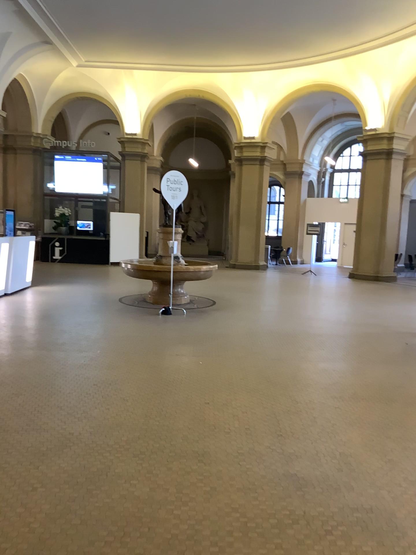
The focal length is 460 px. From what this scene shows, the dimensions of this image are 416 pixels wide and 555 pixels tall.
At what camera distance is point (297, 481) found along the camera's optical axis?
2.81 m

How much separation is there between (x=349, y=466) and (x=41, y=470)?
1.96 m

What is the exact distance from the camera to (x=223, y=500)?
2578 millimetres

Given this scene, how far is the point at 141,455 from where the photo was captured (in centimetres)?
303

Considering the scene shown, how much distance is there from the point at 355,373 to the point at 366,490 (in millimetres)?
2207

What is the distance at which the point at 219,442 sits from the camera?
128 inches

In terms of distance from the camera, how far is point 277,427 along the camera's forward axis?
3.56 meters

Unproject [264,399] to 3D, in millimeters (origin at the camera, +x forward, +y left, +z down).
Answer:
(4113, -512, 1140)

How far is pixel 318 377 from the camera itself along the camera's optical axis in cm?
470

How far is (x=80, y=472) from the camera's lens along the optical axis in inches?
110

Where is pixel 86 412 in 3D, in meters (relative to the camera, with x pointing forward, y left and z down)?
(3.67, 0.96, 1.12)

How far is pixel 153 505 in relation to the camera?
2506 mm

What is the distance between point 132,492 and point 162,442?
24.3 inches

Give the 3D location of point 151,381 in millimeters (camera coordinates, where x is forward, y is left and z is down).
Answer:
(4422, 534, 1059)

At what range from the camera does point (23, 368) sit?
15.0ft
